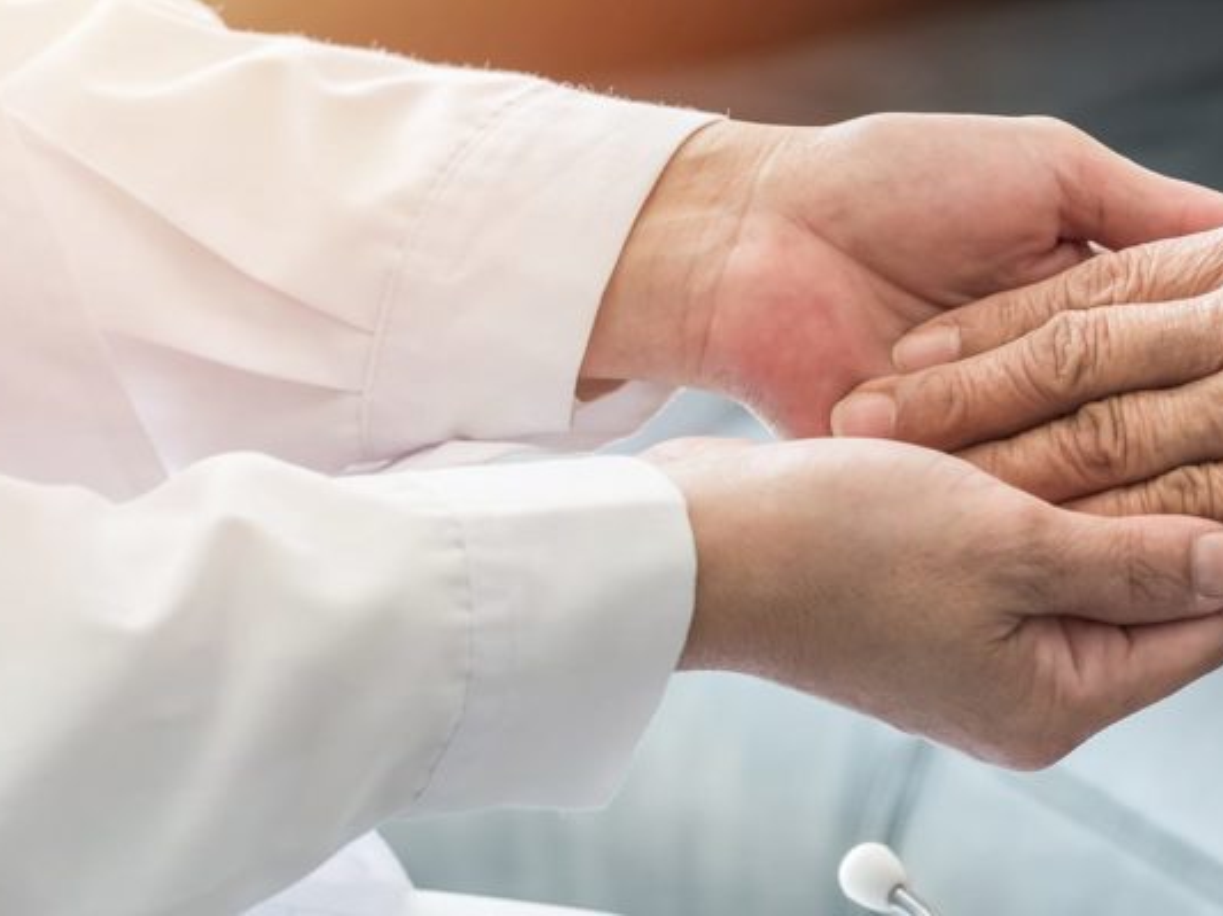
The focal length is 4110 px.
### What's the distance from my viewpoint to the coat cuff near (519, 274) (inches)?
33.1 inches

